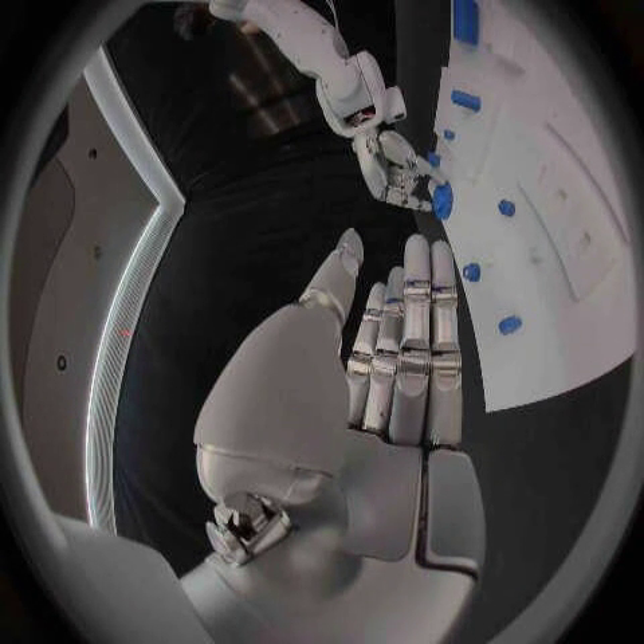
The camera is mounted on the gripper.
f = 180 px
How far away does pixel (425, 188) sit from the point where this was shot? Report lengths in mm.
349

Length of the straight line joining pixel (168, 243) and pixel (255, 164)? Report lengths in mm.
837

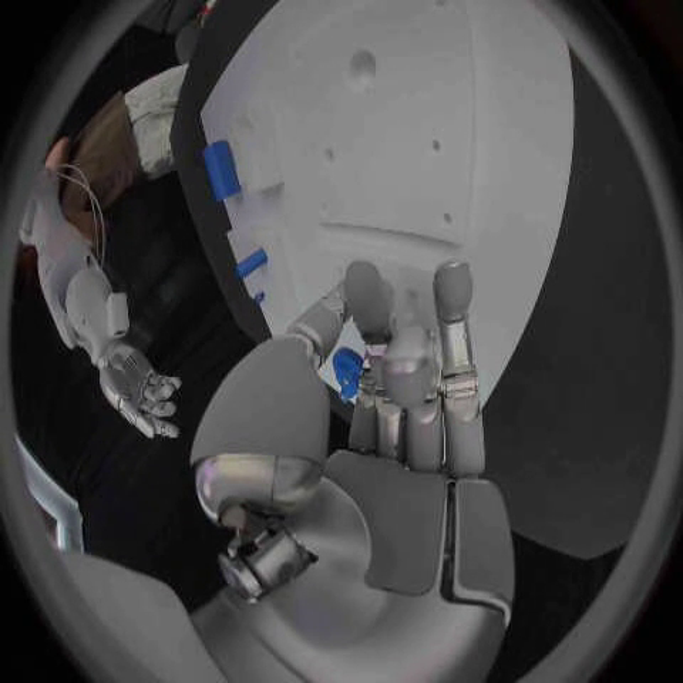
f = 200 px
How far away does pixel (483, 333) sit from the point where this was shot? Report lengths in mm.
114

Length of the straight line joining pixel (483, 333) and pixel (501, 367)? Report lengths in mm.
28

